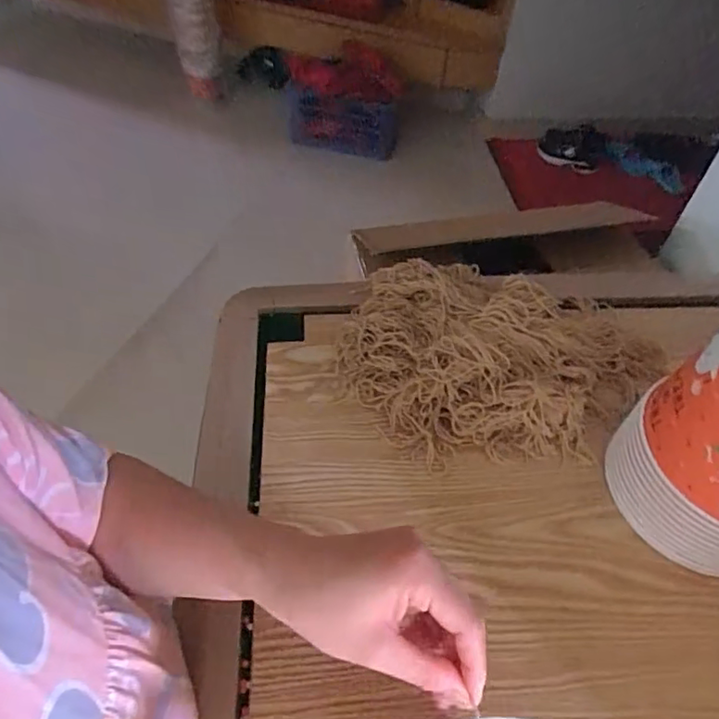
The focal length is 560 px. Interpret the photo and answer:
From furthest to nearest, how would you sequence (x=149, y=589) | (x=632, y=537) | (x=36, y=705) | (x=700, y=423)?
(x=632, y=537), (x=700, y=423), (x=149, y=589), (x=36, y=705)

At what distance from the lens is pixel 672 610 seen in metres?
0.472

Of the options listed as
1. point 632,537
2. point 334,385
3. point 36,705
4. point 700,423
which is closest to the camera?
point 36,705

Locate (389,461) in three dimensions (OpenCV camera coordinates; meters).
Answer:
(0.030, 0.100, 0.548)

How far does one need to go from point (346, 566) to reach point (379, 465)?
256 millimetres

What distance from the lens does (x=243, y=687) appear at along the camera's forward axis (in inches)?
17.49

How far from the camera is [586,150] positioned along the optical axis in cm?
236.6

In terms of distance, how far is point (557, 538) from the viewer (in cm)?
50.7

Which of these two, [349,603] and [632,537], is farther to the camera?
[632,537]

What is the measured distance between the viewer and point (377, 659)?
10.90 inches

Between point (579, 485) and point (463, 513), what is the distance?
119mm

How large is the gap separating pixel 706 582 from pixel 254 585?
0.408 metres

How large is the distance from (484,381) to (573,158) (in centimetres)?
221.3

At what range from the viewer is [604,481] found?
1.783ft

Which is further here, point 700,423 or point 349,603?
point 700,423

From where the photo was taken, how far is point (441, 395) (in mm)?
550

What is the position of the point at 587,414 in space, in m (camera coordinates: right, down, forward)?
(0.236, 0.057, 0.575)

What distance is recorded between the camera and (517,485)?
21.07 inches

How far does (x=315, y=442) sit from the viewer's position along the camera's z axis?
56.3cm

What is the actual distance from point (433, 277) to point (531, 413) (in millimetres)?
196

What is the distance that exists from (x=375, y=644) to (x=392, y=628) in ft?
0.035

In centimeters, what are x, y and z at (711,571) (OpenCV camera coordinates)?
(30.7, 18.5, 49.0)
